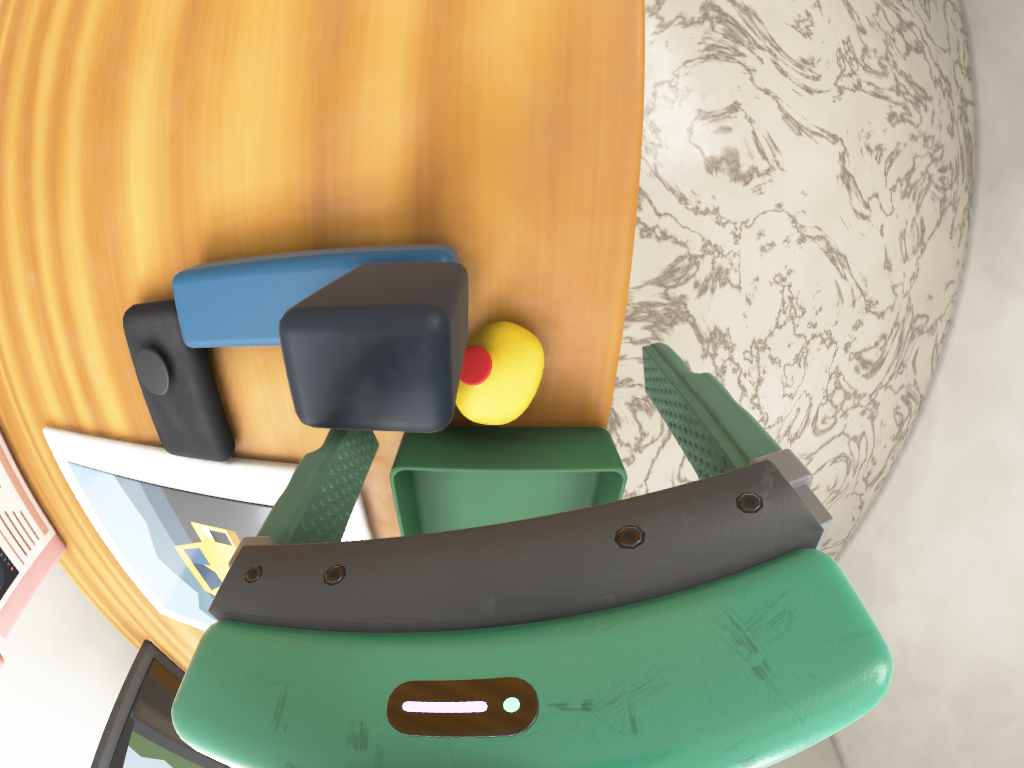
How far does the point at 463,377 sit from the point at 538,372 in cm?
4.2

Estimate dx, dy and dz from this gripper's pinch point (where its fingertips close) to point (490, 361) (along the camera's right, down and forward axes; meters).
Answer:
(-0.007, -0.017, 0.040)

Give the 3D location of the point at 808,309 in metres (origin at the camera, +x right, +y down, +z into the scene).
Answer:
(0.948, -0.238, 1.016)

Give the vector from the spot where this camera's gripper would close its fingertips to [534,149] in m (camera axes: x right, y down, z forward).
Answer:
(0.016, -0.130, 0.033)

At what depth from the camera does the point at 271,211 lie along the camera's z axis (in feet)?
0.626

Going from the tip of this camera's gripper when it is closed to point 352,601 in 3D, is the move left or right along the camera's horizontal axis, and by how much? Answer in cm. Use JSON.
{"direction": "left", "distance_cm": 2.2}

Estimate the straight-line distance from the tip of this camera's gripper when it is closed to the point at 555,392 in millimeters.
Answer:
104

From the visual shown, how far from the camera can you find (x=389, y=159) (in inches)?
7.26

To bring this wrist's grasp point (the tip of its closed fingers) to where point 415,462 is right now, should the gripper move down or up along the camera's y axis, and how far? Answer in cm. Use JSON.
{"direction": "down", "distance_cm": 3.9}

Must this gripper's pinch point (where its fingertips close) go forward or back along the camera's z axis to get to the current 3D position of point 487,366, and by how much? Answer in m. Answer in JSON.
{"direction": "forward", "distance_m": 0.040}

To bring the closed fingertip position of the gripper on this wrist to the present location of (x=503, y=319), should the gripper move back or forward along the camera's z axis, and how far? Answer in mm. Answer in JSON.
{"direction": "forward", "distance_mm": 76}

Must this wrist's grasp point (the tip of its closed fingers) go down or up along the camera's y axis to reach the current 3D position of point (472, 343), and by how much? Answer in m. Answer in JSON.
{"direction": "up", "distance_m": 0.028}

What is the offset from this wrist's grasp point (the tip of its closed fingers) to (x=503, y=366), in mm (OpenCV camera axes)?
(-1, -15, 53)

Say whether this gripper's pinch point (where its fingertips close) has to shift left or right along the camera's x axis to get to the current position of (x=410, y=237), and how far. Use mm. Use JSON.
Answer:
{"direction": "left", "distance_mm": 52}

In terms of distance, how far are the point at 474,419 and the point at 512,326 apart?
5.5 centimetres

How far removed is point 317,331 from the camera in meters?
0.104

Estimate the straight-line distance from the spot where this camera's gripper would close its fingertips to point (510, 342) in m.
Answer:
0.063

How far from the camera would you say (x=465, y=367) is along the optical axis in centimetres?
19.7

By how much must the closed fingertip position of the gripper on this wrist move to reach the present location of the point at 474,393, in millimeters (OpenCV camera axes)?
(-16, -1, 54)

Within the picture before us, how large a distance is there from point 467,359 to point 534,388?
0.137ft
